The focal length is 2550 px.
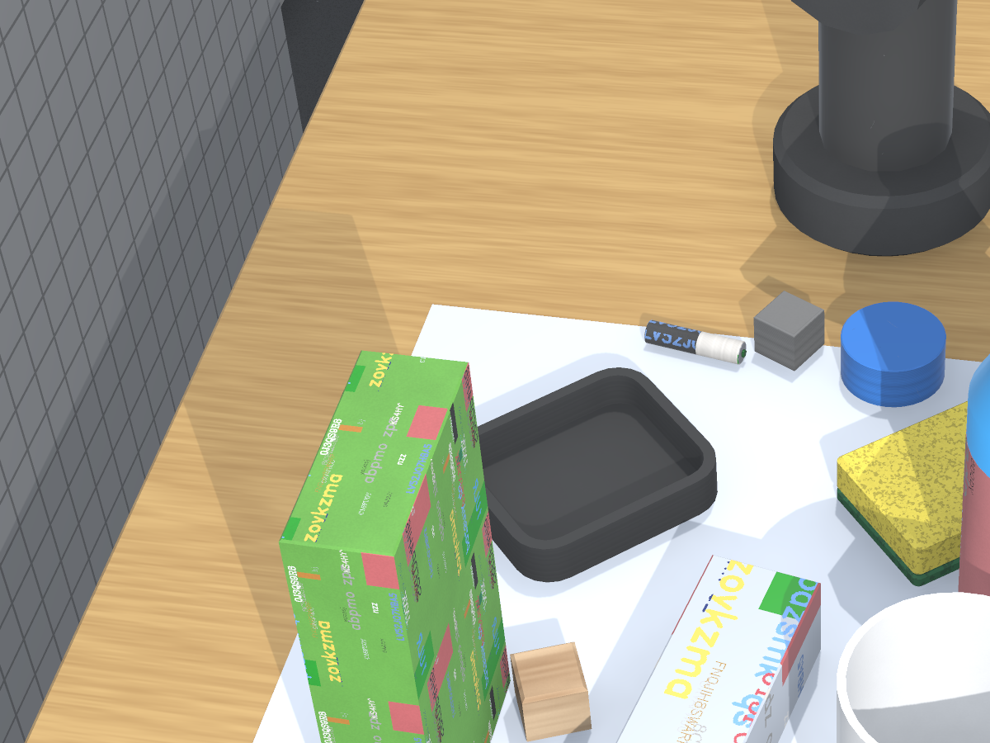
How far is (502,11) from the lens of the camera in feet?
4.35

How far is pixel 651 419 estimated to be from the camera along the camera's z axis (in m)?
1.08

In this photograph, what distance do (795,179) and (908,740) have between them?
1.040 feet

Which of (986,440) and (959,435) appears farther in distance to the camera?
(959,435)

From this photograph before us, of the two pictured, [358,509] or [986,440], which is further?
[986,440]

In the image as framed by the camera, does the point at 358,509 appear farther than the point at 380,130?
No

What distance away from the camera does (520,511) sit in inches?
41.48

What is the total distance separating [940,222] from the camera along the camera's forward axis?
114.2 centimetres

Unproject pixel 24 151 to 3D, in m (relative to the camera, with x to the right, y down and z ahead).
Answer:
(-0.236, -0.110, 1.280)

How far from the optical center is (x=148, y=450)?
58.57 inches

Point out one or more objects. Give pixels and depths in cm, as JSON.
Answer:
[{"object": "tray", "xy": [591, 473], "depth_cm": 106.6}, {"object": "battery", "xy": [695, 342], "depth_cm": 111.1}]

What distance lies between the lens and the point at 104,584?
41.31 inches

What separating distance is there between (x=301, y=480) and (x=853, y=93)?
296 mm

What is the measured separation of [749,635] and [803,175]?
0.28 metres

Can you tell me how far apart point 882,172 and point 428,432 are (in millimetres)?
369

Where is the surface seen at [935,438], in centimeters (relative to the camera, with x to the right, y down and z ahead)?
(17.8, 2.7, 103.3)

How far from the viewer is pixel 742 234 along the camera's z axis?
3.860ft

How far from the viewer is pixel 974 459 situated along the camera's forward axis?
897 mm
